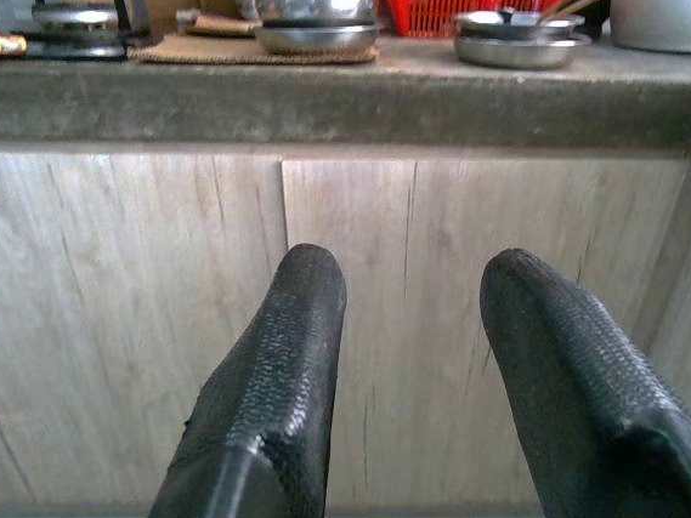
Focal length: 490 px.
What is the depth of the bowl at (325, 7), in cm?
56.9
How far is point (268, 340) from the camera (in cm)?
6.7
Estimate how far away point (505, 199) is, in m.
0.592
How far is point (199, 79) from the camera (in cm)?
52.1
